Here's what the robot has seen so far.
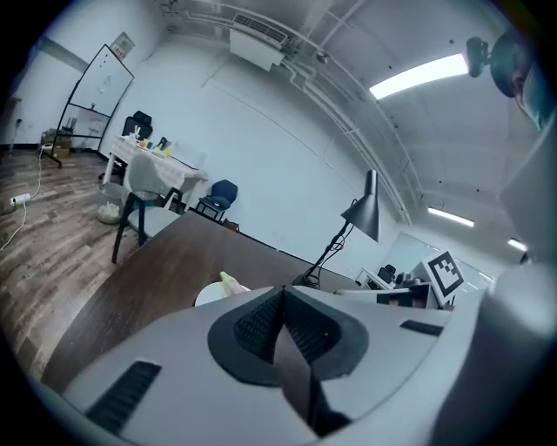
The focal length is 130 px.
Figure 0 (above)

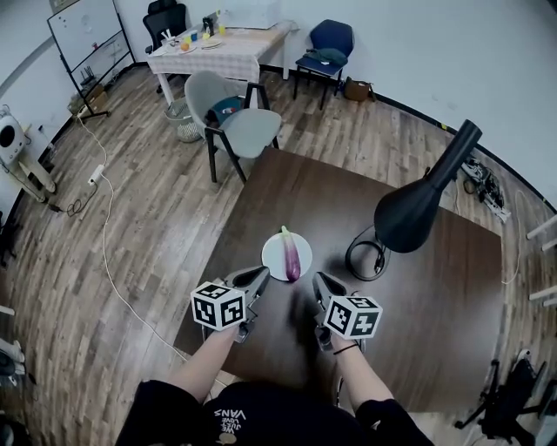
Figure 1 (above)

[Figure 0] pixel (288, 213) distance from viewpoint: 2.55 m.
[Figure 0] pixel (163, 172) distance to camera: 0.97 m.
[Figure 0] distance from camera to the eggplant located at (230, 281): 0.25 m.
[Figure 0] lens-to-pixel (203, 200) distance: 1.74 m.
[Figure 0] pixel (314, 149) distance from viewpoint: 2.38 m.
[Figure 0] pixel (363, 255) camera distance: 3.53 m.
